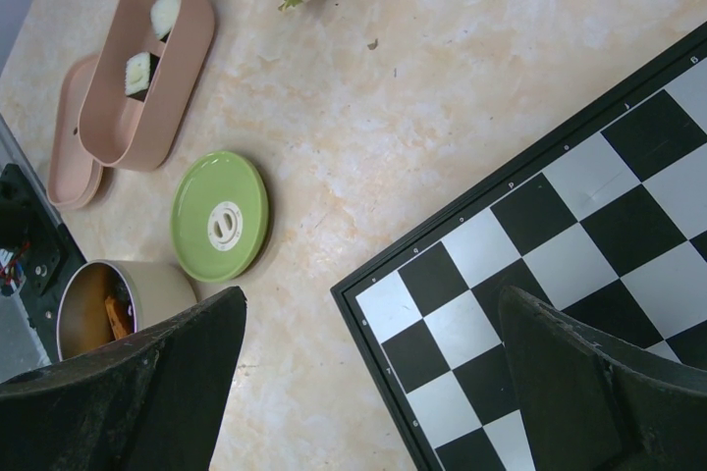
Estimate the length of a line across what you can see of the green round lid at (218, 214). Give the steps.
Actual size: about 11.4 cm
Opposite edges: (218, 151), (218, 281)
Apparent size = 281 - 151 = 130 px
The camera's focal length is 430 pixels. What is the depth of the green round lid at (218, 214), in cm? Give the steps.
Depth = focal length * actual size / apparent size = 430 * 11.4 / 130 = 37.7 cm
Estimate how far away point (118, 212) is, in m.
0.460
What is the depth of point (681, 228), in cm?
20.8
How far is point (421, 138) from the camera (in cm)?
30.0
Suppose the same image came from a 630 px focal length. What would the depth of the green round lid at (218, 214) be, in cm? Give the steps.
Depth = focal length * actual size / apparent size = 630 * 11.4 / 130 = 55.2 cm
